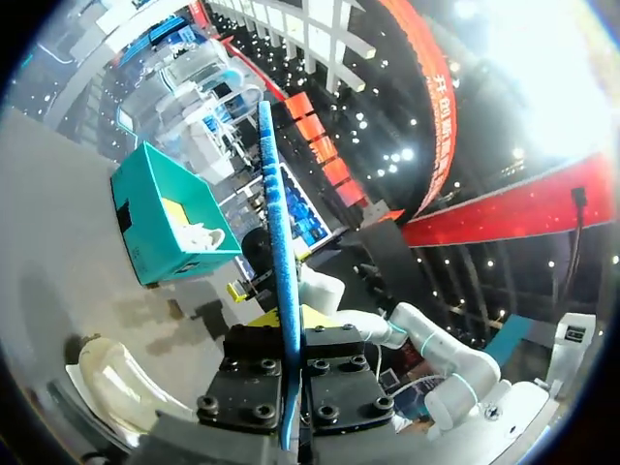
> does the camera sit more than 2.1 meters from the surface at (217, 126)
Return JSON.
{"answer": true}
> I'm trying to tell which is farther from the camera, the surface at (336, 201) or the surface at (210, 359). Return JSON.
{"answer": "surface at (336, 201)"}
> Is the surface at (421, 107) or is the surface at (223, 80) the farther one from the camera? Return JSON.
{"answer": "surface at (223, 80)"}
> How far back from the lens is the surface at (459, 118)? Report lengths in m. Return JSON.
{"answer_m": 2.42}
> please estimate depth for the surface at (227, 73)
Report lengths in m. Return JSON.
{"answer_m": 4.15}
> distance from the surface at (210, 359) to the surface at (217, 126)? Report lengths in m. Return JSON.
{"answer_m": 5.52}
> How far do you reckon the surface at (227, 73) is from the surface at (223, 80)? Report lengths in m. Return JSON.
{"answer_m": 0.26}
